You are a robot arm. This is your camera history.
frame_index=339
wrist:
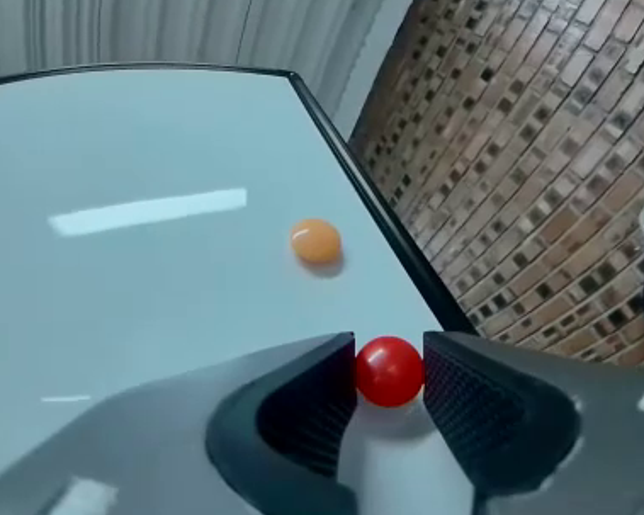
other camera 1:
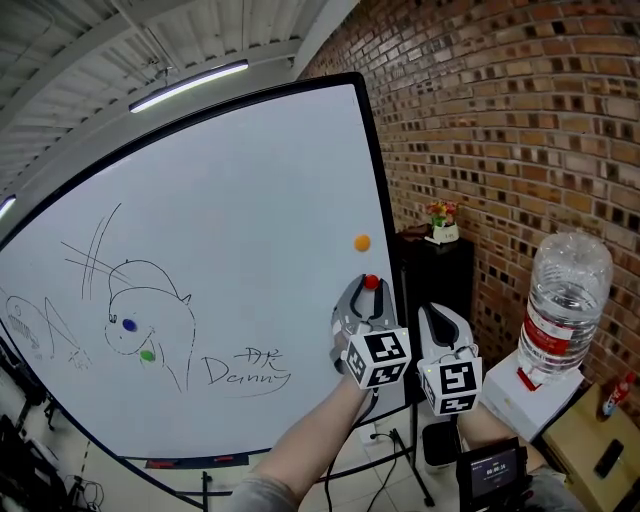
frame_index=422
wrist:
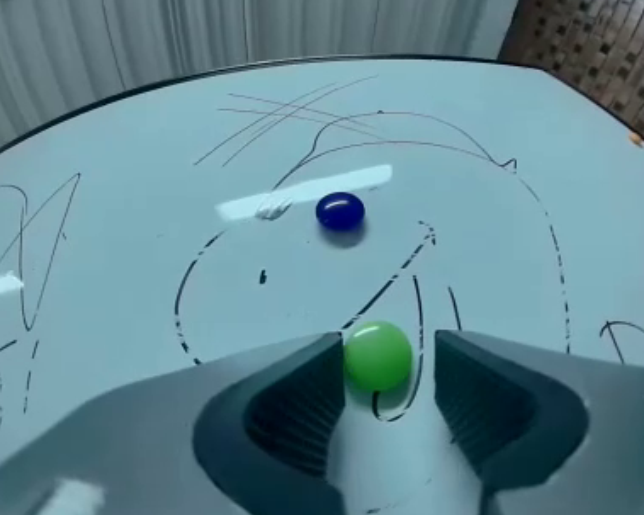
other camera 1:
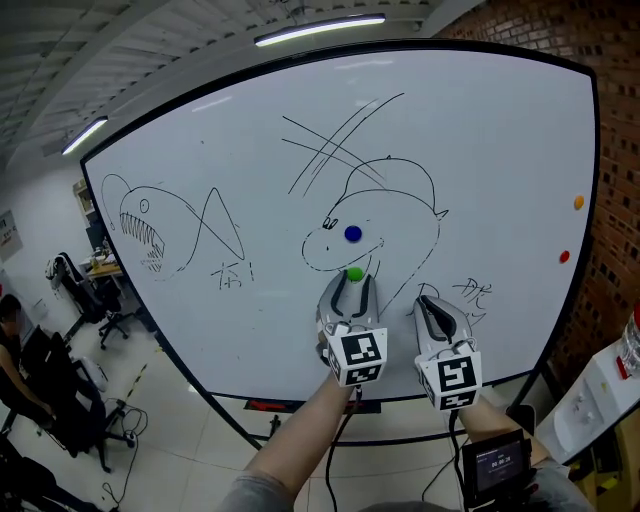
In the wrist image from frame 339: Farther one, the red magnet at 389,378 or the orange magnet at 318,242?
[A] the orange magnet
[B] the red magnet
A
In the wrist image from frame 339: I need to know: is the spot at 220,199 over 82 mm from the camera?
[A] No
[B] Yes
B
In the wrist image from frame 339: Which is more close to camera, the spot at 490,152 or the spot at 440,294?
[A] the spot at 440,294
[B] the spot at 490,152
A
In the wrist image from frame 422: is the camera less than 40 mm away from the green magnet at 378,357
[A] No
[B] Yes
A
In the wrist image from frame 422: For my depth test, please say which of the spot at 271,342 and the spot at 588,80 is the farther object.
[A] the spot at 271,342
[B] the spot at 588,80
B
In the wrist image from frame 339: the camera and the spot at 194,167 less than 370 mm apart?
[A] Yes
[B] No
A
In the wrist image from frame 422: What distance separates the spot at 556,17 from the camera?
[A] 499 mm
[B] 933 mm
A
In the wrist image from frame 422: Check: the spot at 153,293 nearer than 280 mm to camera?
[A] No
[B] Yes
B
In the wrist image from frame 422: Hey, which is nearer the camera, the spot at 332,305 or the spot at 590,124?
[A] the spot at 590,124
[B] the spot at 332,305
B
